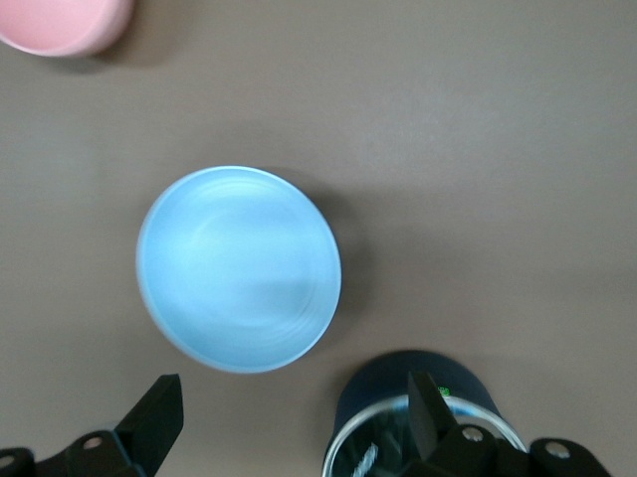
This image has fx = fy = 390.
Work out how the tool tip must move in its own frame to touch the pink plate seen at column 41, row 27. (Unit: inches) Return JSON. Count right and up and forward as positive.
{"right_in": -9.6, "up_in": 9.2, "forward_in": 8.6}
For alignment with the light blue plate seen at column 240, row 263, what lateral step should the arm take in inches? Return JSON. Positive means right.
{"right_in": -2.6}
Depth estimate for the light blue plate seen at column 240, row 263, please. (Unit: inches) Return JSON.
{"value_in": 15.1}
